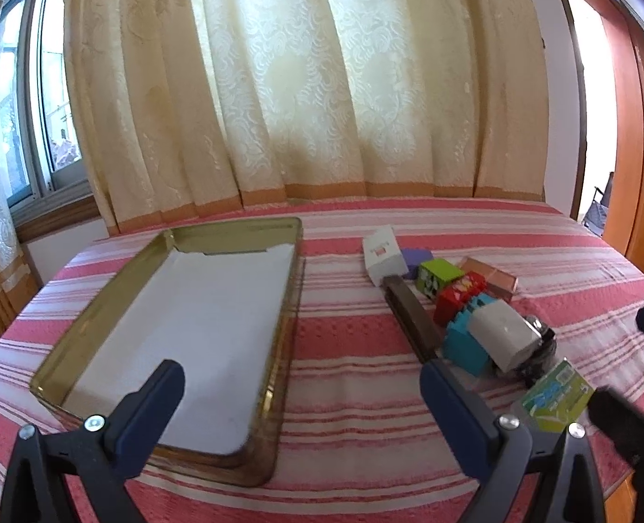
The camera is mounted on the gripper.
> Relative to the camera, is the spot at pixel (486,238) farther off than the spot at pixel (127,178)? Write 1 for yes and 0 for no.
0
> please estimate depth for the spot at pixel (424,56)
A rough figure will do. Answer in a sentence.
The spot at pixel (424,56) sits about 17 in away.
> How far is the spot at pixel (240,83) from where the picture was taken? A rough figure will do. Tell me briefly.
16 in.
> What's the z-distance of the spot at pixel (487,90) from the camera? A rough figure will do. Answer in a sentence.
I'd say 17 in.
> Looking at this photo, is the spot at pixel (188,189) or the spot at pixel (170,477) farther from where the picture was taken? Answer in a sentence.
I'd go with the spot at pixel (188,189).
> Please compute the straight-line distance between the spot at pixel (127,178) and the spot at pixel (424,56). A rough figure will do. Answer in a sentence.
My estimate is 25 in.
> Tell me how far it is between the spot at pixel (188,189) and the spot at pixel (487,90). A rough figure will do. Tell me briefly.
About 26 in, straight-line.
